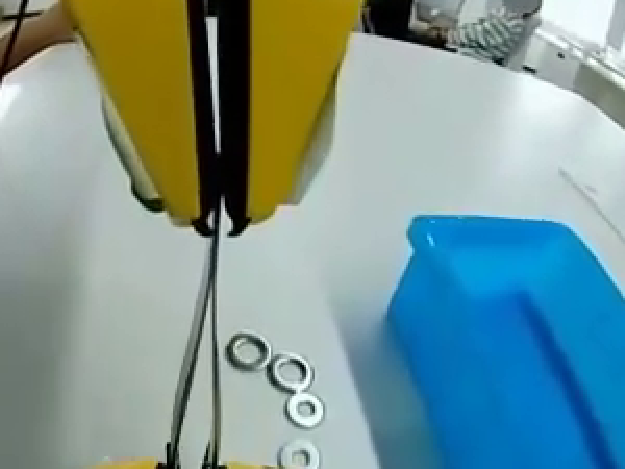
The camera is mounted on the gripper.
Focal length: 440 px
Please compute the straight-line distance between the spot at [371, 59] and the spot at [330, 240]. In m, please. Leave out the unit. 0.450
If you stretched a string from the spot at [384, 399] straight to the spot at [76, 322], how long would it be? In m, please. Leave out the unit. 0.138
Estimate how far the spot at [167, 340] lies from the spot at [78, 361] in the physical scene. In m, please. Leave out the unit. 0.039
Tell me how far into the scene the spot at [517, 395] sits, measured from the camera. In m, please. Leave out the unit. 0.192
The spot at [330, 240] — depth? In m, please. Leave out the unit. 0.252
